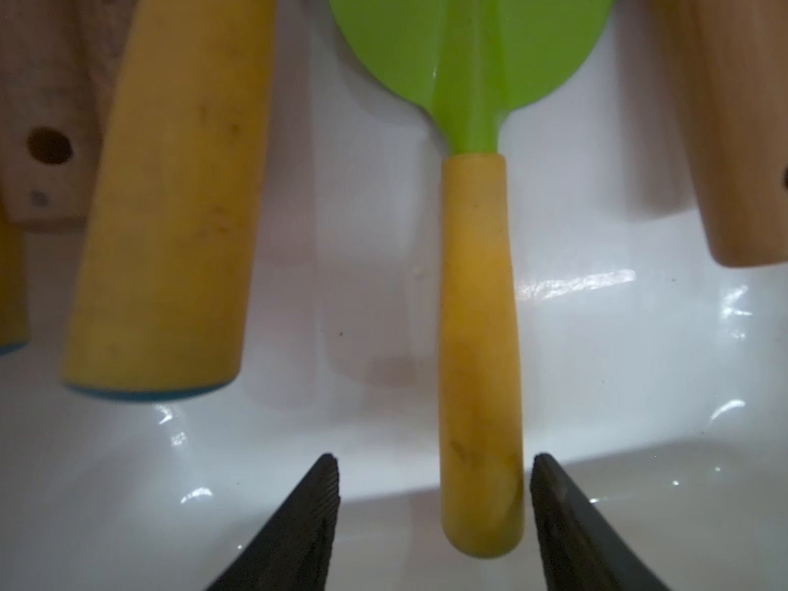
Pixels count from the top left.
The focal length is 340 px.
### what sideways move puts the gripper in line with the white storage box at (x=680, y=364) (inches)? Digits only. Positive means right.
+3.3

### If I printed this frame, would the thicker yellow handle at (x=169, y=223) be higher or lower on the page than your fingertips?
higher

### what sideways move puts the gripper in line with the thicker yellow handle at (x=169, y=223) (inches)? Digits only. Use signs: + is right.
-1.8

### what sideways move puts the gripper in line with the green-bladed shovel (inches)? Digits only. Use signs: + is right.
+0.4

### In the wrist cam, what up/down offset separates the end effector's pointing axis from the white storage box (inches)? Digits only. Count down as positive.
-0.6

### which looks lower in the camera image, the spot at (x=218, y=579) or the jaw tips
the spot at (x=218, y=579)

